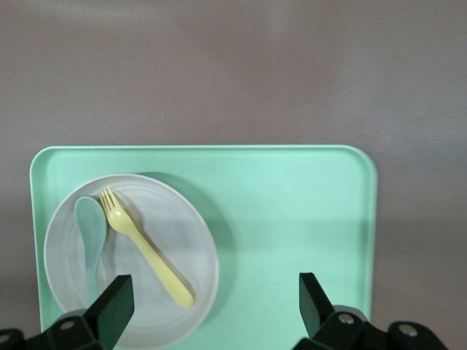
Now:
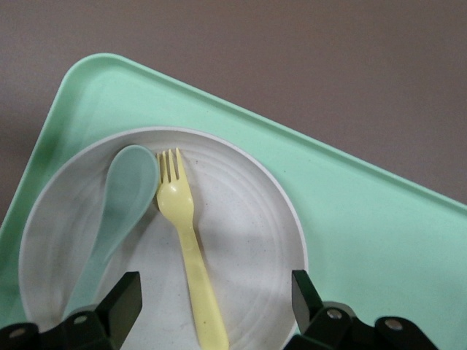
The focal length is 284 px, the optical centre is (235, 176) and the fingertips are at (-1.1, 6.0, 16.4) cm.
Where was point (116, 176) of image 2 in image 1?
[80, 220]
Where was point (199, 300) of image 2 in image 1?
[161, 274]
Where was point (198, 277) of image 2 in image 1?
[155, 261]
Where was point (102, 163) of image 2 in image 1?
[71, 214]
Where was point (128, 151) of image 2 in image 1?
[79, 202]
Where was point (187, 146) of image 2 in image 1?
[114, 184]
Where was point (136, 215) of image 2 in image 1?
[102, 238]
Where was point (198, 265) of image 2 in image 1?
[152, 254]
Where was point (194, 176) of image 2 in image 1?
[127, 199]
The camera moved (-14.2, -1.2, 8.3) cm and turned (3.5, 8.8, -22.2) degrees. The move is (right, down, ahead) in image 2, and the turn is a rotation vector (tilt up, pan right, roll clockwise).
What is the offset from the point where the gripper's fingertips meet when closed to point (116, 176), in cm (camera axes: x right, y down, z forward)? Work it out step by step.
Match in image 1: (80, 220)
Lens distortion: small
With the camera's turn undone = (80, 220) rotated by (-3.5, -8.8, 22.2) degrees = (8, 165)
Disparity in x = 8 - 116 = -108 px
Pixels from centre = 8 - 235 = -227 px
Depth = (focal length * move right - pixels from centre * move ahead) / disparity = (284 * (-14.2) - (-227) * 8.3) / (-108) = (-4032.8 - (-1884.1)) / (-108) = -2148.7 / (-108) = 19.9 cm
Right of the camera = (x - centre x) * depth / focal length = (116 - 235) * 19.9 / 284 = -8.3 cm
Down from the camera = (y - centre y) * depth / focal length = (176 - 176) * 19.9 / 284 = 0.0 cm
Offset = (right, down, depth) - fingertips = (-8.3, 0.0, 19.9) - (-1.1, 6.0, 16.4) = (-7.2, -6.0, 3.5) cm
If I closed now, would that point be between the fingertips? no
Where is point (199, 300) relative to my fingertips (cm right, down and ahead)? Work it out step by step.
Match in image 1: (161, 274)
Lens distortion: small
With the camera's turn undone = (161, 274) rotated by (-3.5, -8.8, 22.2) degrees = (72, 253)
Disparity in x = 72 - 199 = -127 px
Pixels from centre = 72 - 235 = -163 px
Depth = (focal length * move right - pixels from centre * move ahead) / disparity = (284 * (-14.2) - (-163) * 8.3) / (-127) = (-4032.8 - (-1352.9)) / (-127) = -2679.9 / (-127) = 21.1 cm
Right of the camera ≈ -2.7 cm
Down from the camera ≈ 9.4 cm
Offset = (right, down, depth) - fingertips = (-2.7, 9.4, 21.1) - (-1.1, 6.0, 16.4) = (-1.6, 3.4, 4.7) cm
If I closed now, would that point be between the fingertips? no
